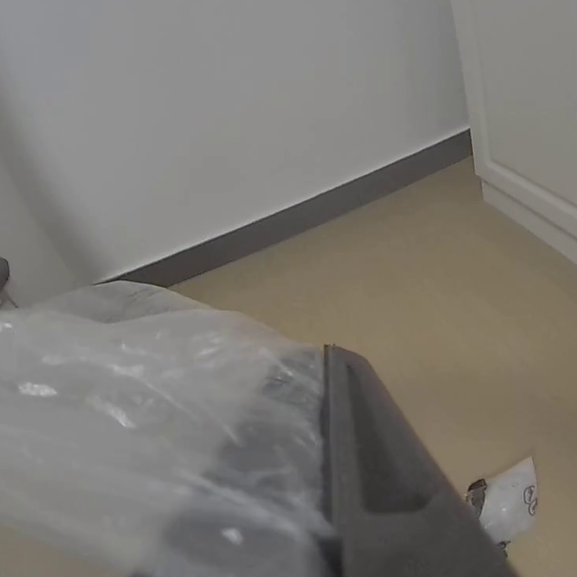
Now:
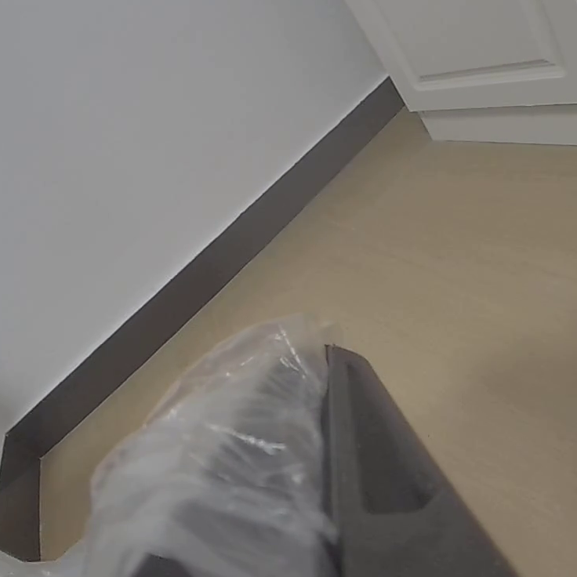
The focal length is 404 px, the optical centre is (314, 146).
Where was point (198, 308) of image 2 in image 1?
[262, 246]
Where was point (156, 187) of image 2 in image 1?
[267, 154]
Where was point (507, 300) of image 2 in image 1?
[471, 344]
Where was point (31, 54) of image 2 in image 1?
[209, 27]
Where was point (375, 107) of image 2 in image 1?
[450, 148]
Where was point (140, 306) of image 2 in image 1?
[222, 231]
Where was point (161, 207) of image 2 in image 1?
[265, 169]
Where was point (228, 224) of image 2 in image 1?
[307, 196]
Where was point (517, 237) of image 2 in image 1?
[498, 306]
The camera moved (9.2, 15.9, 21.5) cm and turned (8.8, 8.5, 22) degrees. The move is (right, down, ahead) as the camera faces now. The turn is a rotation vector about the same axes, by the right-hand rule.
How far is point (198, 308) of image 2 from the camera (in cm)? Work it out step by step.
Match in image 1: (262, 246)
Lens distortion: too large to triangulate
Depth by eye ≈ 79.6 cm
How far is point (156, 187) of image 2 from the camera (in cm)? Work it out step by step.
Match in image 1: (267, 154)
Lens distortion: too large to triangulate
Depth by eye ≈ 75.4 cm
